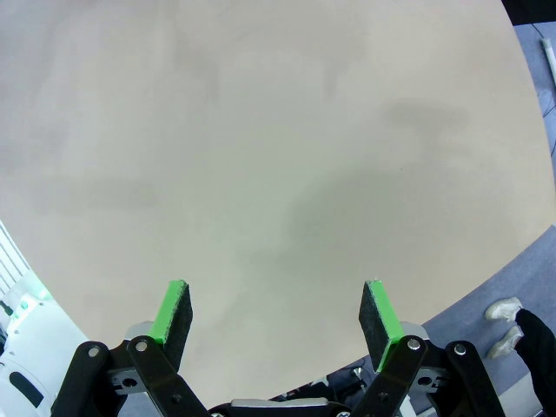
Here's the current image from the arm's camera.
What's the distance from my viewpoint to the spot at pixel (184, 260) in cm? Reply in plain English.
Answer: It's roughly 28.4 cm from the lens.
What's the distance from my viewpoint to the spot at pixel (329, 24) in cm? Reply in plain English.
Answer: Around 22.8 cm.
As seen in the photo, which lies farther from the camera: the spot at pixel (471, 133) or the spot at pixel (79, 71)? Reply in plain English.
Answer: The spot at pixel (471, 133).
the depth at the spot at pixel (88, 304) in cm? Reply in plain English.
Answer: The depth is 29.3 cm.
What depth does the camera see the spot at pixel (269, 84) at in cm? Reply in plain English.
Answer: The depth is 24.1 cm.
